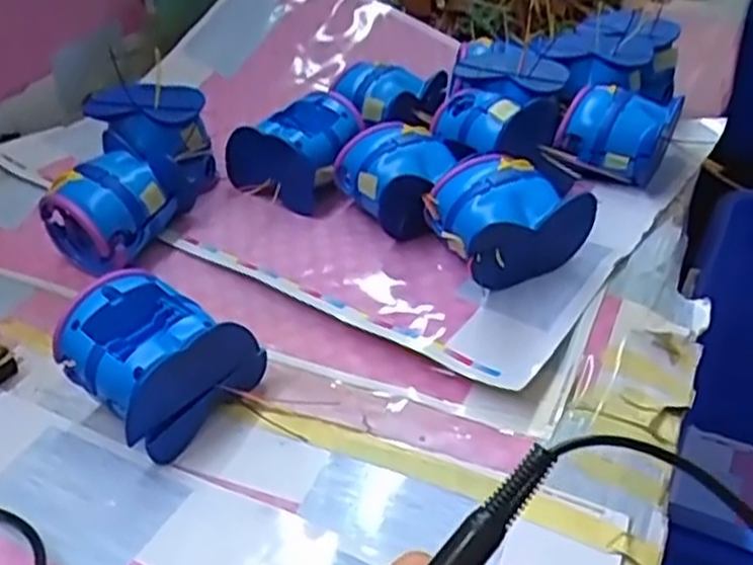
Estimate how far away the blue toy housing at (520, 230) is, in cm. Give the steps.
Opposite edges: (479, 285), (590, 192)
True size ~ 10.1 cm
Apparent size = sqrt((590 - 479)**2 + (285 - 192)**2) = 145 px
Focal length ~ 800 px
Distance from the camera = focal length * true size / apparent size = 800 * 10.1 / 145 = 55.7 cm
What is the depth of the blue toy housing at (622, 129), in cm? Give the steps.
Opposite edges: (565, 111), (667, 145)
True size ~ 8.7 cm
Apparent size = sqrt((667 - 565)**2 + (145 - 111)**2) = 108 px
Distance from the camera = focal length * true size / apparent size = 800 * 8.7 / 108 = 64.4 cm
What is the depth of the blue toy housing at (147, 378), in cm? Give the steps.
Opposite edges: (84, 290), (203, 424)
True size ~ 10.7 cm
Apparent size = sqrt((203 - 84)**2 + (424 - 290)**2) = 179 px
Distance from the camera = focal length * true size / apparent size = 800 * 10.7 / 179 = 47.8 cm
